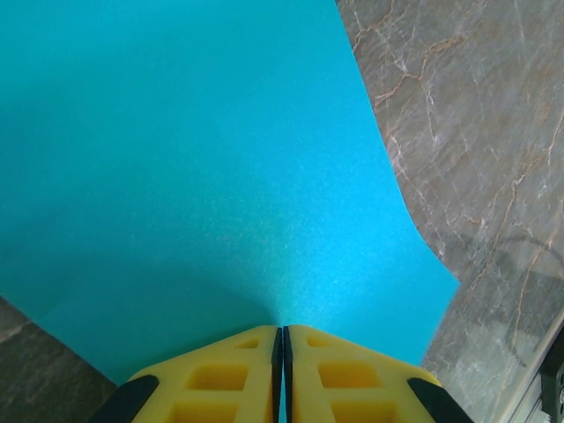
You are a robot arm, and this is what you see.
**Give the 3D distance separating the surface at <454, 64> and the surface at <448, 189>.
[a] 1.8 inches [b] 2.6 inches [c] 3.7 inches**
a

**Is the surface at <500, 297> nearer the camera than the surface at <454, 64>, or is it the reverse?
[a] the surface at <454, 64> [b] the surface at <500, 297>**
a

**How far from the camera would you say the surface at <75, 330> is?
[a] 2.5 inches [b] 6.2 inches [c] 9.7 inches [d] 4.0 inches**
a

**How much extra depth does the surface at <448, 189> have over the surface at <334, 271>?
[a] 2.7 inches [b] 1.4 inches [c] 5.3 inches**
b

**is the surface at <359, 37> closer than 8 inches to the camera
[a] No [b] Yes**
b

